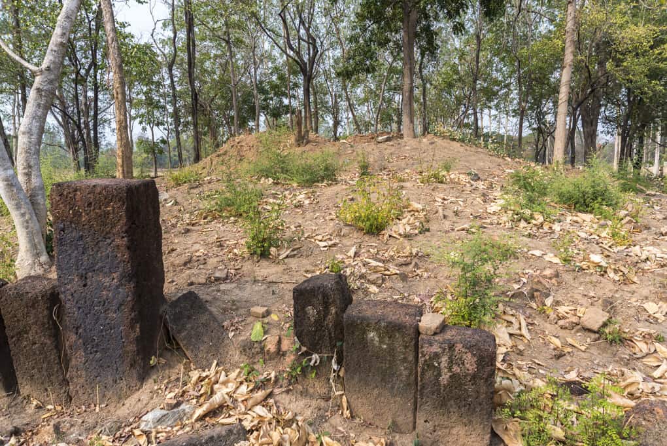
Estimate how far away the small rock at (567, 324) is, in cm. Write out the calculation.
Edge pixels: (557, 324), (578, 323)
Physical span ≈ 19.2 cm
Span in pixels = √((578 − 557)² + (324 − 323)²) = 21 px
Focal length ≈ 380 px
Distance from the camera = focal length × physical span ÷ span in pixels = 380 × 19.2 ÷ 21 = 347.4 cm
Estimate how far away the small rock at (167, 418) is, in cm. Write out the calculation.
Edge pixels: (139, 422), (193, 412)
Physical span ≈ 36.6 cm
Span in pixels = √((193 − 139)² + (422 − 412)²) = 55 px
Distance from the camera = focal length × physical span ÷ span in pixels = 380 × 36.6 ÷ 55 = 252.9 cm
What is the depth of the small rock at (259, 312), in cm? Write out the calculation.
Edge pixels: (250, 311), (270, 312)
Physical span ≈ 16.8 cm
Span in pixels = √((270 − 250)² + (312 − 311)²) = 20 px
Distance from the camera = focal length × physical span ÷ span in pixels = 380 × 16.8 ÷ 20 = 319.2 cm
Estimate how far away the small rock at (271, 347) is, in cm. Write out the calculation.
Edge pixels: (272, 335), (272, 357)
Physical span ≈ 16.6 cm
Span in pixels = 357 − 335 = 22 px
Distance from the camera = focal length × physical span ÷ span in pixels = 380 × 16.6 ÷ 22 = 286.7 cm
